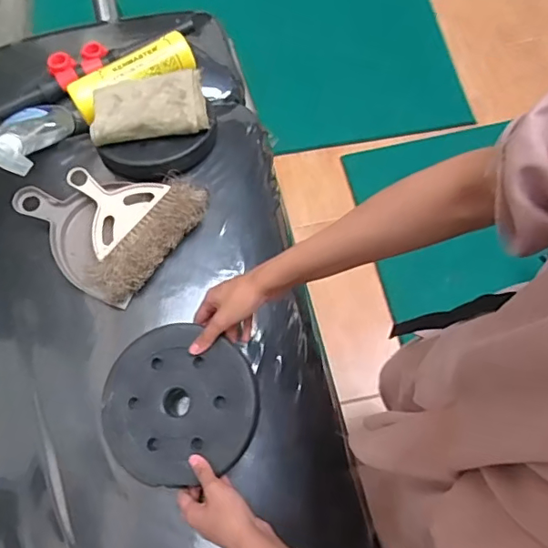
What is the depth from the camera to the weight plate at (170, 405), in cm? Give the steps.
Opposite edges: (177, 323), (178, 488)
Real size across the view ≈ 18.0 cm
Size in the image = √((178 - 177)² + (488 - 323)²) = 165 px
Focal length ≈ 520 px
Distance = focal length × real size / size in the image = 520 × 18.0 / 165 = 56.7 cm
